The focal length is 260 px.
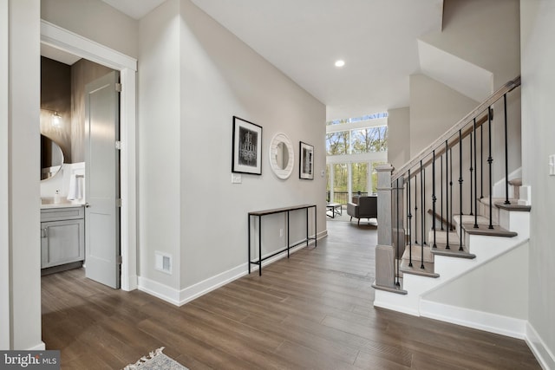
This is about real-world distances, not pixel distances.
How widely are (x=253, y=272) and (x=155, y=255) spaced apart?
1273 millimetres

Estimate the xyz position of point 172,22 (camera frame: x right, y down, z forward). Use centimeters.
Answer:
(-106, -164, 259)

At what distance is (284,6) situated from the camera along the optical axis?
8.83 ft

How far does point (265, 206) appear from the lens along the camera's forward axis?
12.4 ft

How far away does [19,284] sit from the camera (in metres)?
1.63

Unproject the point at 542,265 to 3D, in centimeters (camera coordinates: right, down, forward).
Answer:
(172, 52, 167)

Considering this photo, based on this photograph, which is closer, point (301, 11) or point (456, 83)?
point (301, 11)

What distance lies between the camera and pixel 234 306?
247 centimetres

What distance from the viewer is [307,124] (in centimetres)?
508

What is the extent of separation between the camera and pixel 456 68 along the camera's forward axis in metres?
3.49

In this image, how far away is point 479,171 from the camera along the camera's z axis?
12.9 feet

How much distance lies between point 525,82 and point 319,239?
4054 millimetres

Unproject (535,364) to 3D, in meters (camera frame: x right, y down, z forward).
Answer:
(1.65, 1.15, 1.64)

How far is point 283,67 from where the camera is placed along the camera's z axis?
4059 millimetres

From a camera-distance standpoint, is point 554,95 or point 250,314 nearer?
point 554,95

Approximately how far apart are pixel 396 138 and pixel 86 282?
674 cm

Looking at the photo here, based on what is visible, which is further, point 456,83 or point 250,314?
point 456,83

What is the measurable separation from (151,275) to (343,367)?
83.7 inches

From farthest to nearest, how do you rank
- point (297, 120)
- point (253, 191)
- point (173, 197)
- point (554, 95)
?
1. point (297, 120)
2. point (253, 191)
3. point (173, 197)
4. point (554, 95)

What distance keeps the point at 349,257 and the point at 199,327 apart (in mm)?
2658

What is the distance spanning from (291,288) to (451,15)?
3.81 metres

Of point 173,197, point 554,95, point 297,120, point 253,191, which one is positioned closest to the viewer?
point 554,95

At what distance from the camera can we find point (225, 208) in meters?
3.05
